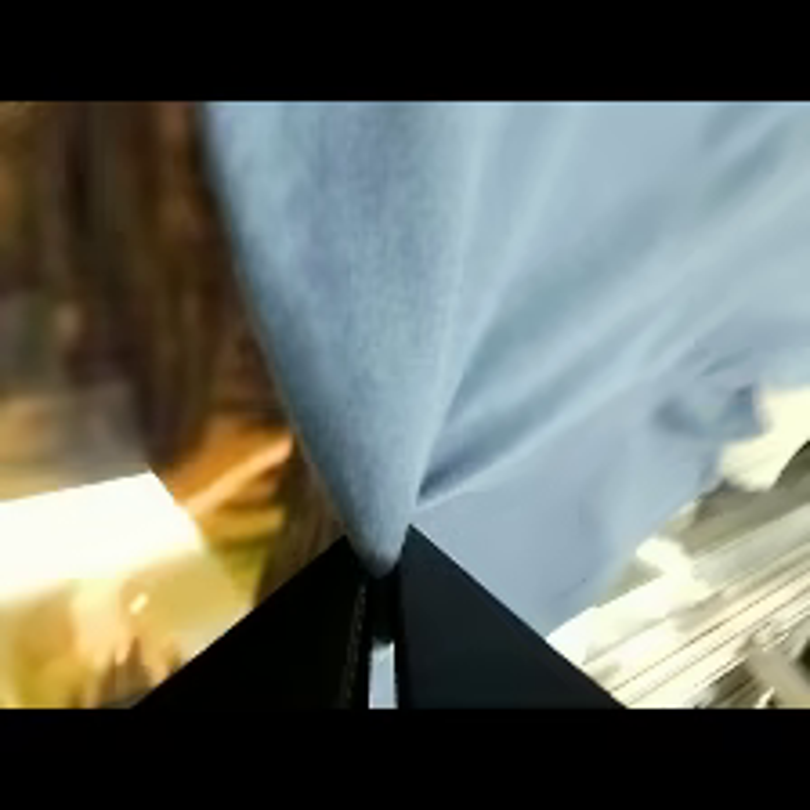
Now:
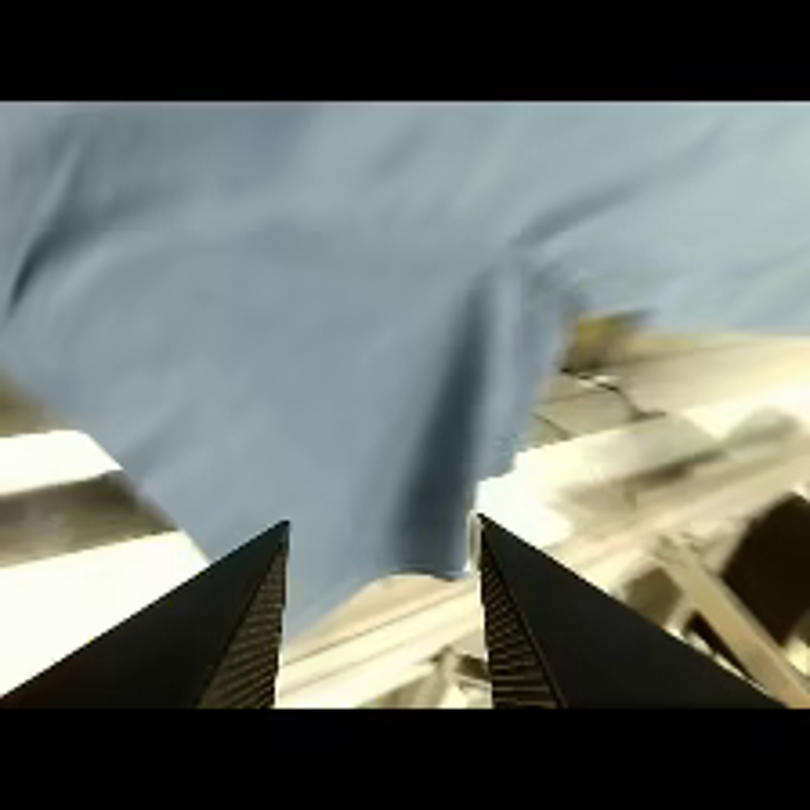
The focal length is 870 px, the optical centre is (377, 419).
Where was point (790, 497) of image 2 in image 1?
out of view
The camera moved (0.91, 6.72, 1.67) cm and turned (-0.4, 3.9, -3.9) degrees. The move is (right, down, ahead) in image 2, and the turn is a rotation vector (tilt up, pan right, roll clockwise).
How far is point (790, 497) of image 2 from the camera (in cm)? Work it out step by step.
Match in image 1: out of view, so can't triangulate
Estimated depth ≈ 68.7 cm
